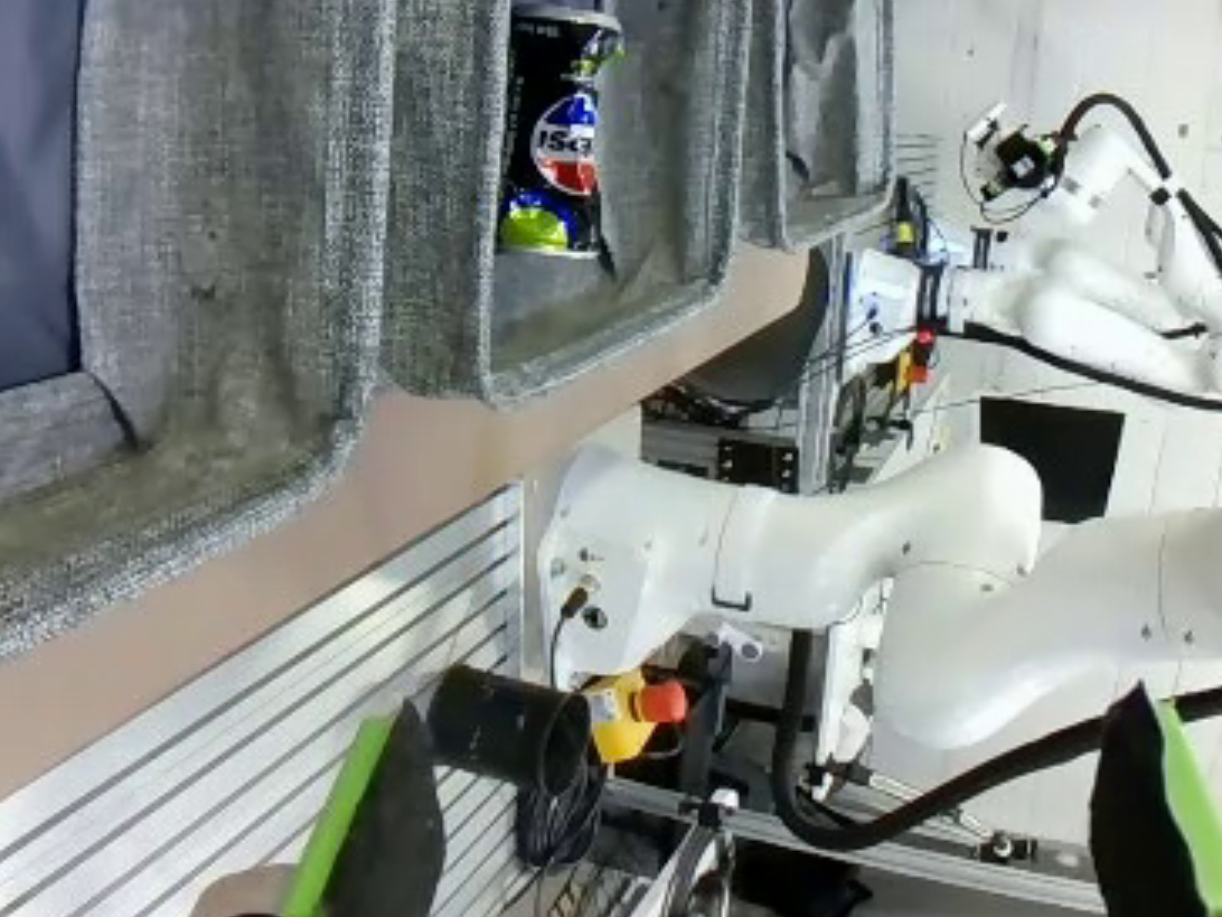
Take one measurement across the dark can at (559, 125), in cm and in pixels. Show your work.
Actual span ≈ 10.9 cm
Endpoints: (551, 252), (567, 8)
Span in the image = √((567 − 551)² + (252 − 8)²) = 245 px
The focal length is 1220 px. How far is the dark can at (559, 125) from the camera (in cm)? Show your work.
Depth = focal length × actual span / span in the image = 1220 × 10.9 / 245 = 54.3 cm
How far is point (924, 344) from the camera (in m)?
2.52
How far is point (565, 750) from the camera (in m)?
0.94
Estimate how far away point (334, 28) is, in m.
0.31
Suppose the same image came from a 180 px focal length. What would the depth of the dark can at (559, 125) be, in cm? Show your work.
Depth = focal length × actual span / span in the image = 180 × 10.9 / 245 = 8.0 cm
